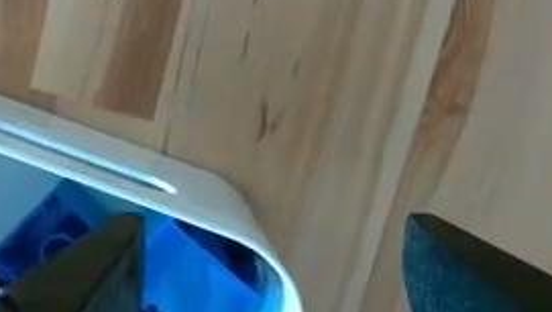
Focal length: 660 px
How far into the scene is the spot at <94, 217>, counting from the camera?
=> 210 millimetres
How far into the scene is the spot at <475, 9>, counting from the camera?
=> 220 millimetres
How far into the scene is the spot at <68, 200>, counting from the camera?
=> 208 millimetres
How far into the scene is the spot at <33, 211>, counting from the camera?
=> 211 millimetres
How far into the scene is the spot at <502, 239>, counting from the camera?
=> 236 millimetres
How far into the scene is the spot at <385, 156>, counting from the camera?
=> 228 millimetres
